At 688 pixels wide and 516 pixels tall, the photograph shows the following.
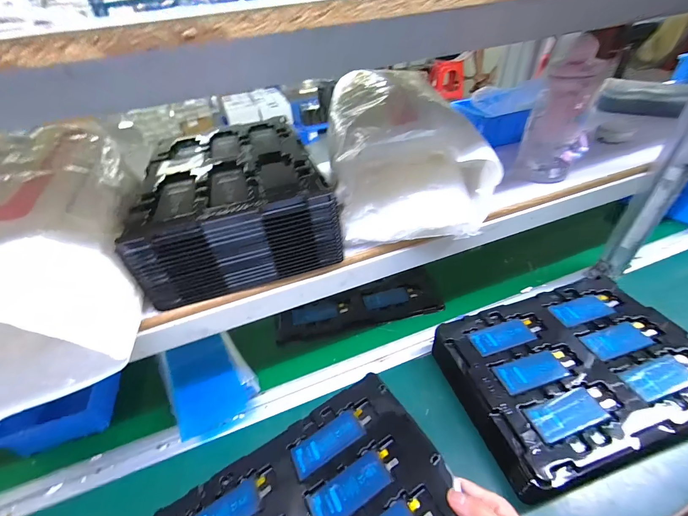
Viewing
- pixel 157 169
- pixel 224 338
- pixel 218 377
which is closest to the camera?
pixel 157 169

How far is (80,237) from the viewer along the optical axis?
312 millimetres

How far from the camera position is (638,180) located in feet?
1.765

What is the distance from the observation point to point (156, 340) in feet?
1.290

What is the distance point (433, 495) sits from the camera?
342 mm

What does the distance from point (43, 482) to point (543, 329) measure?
76.5cm

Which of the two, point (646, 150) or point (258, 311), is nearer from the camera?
point (258, 311)

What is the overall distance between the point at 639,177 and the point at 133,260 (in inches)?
29.55

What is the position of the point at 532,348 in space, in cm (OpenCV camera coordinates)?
(27.6, 13.2, 47.2)

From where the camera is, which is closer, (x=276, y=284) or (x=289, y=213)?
(x=289, y=213)

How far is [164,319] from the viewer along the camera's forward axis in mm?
370

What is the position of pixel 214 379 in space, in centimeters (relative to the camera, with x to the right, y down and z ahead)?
(-20.6, 19.2, 50.8)

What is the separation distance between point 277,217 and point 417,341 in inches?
14.36

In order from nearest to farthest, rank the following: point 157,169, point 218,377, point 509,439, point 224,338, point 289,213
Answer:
point 289,213
point 509,439
point 157,169
point 218,377
point 224,338

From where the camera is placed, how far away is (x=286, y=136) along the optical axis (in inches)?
20.12

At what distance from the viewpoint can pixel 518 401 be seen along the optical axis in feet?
1.380

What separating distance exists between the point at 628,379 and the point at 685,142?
0.355m

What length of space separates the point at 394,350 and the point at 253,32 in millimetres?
499

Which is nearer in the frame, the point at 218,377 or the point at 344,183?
the point at 344,183

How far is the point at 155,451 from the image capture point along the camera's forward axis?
478 mm

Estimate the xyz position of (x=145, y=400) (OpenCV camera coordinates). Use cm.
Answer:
(-37.6, 27.0, 60.5)

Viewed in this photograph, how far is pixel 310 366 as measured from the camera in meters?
0.579

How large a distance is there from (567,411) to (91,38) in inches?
22.69
